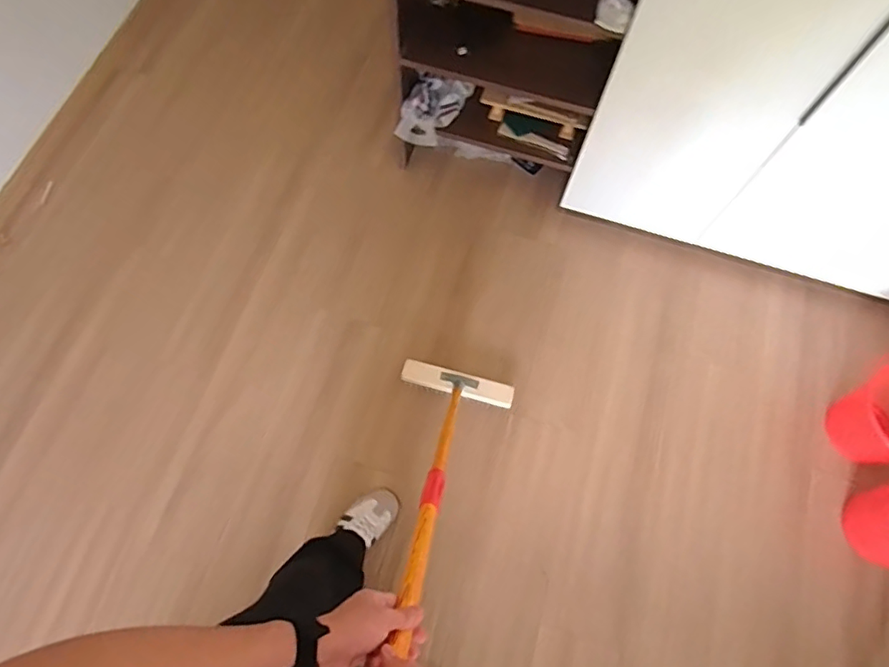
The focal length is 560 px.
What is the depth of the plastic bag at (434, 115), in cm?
145.3
